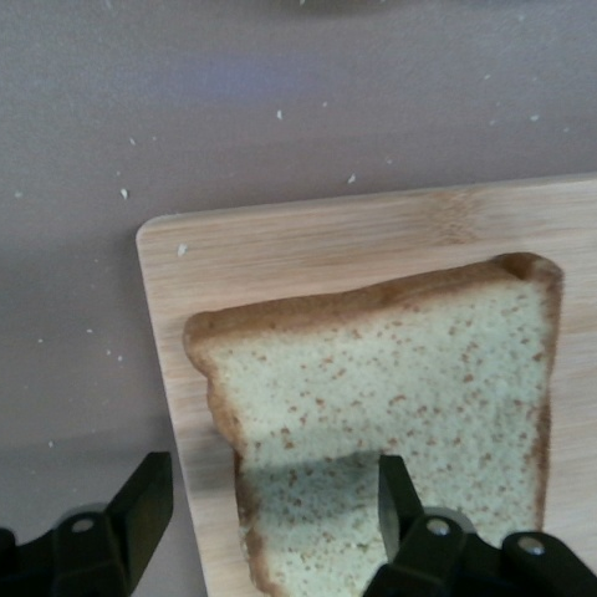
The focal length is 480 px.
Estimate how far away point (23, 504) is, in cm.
17.8
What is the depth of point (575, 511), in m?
0.20
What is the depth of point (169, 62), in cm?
14.3
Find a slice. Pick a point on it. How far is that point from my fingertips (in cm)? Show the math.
Where the fingertips would meet: at (278, 475), depth ≈ 16.4 cm
Slice: at (424, 367), depth ≈ 14.9 cm
Ahead = object depth - fingertip depth = 14.9 - 16.4 = -1.5 cm
Right of the fingertips ≈ 4.6 cm
Down from the fingertips ≈ -3.9 cm
Distance = √(ahead² + right² + down²) = √((-1.5)² + 4.6² + (-3.9)²) = 6.2 cm
